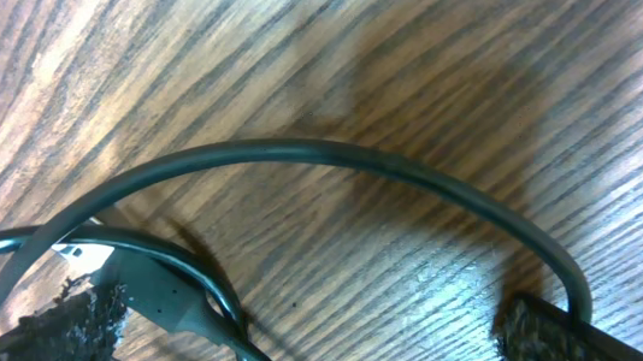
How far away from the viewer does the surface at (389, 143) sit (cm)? 8.6
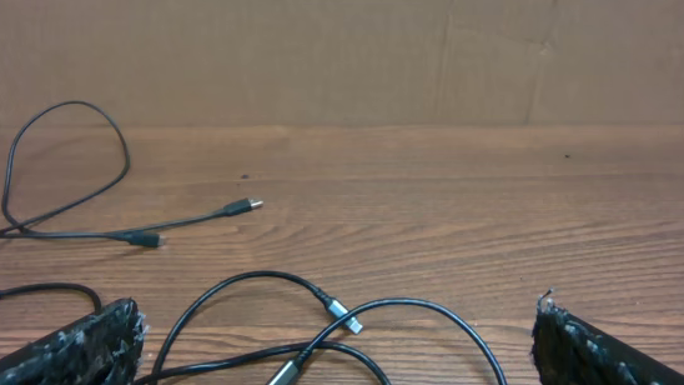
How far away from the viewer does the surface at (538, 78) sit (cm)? 59.1
